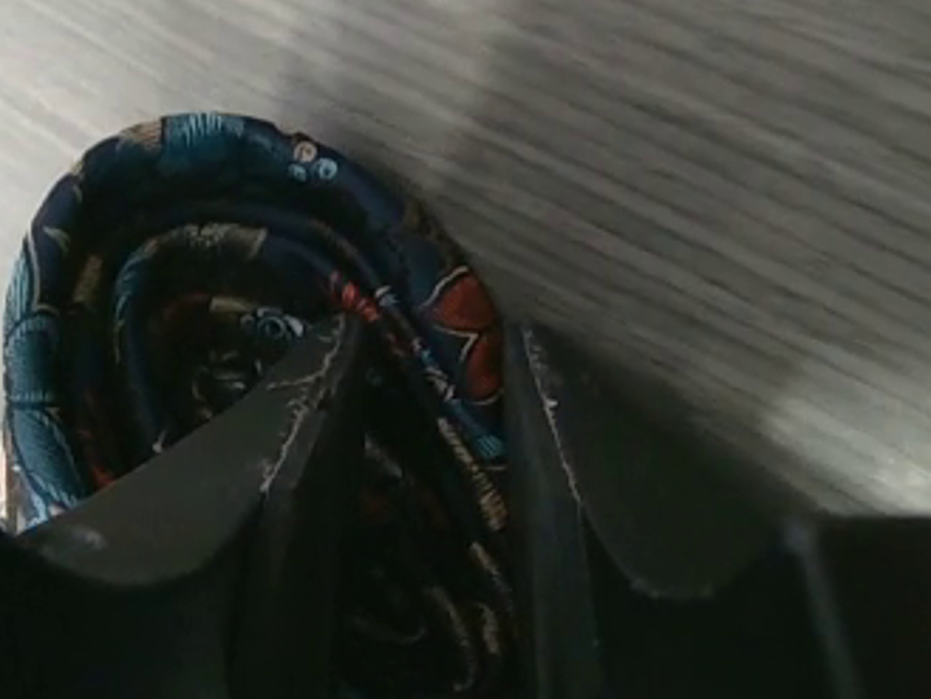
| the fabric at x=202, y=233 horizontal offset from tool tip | 3 cm left |
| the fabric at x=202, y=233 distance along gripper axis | 1 cm |
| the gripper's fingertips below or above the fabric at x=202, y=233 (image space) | below |
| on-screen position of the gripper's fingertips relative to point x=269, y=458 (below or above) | above |
